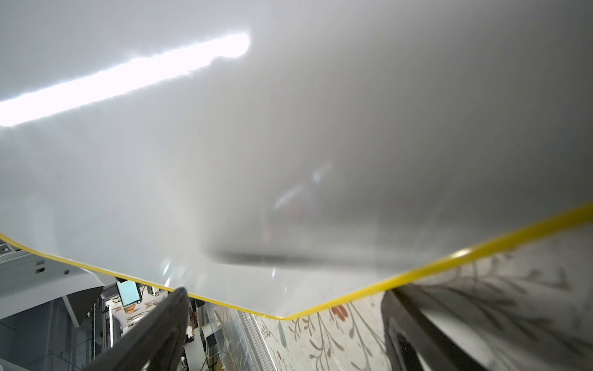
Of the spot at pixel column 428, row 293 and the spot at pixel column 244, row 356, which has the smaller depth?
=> spot at pixel column 428, row 293
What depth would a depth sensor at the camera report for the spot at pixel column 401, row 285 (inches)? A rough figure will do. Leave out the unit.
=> 3
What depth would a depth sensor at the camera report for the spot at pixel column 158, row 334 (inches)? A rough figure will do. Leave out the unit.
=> 3
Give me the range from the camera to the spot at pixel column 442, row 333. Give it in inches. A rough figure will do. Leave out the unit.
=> 3
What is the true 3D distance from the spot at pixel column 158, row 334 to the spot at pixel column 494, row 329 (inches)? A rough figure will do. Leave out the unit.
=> 4
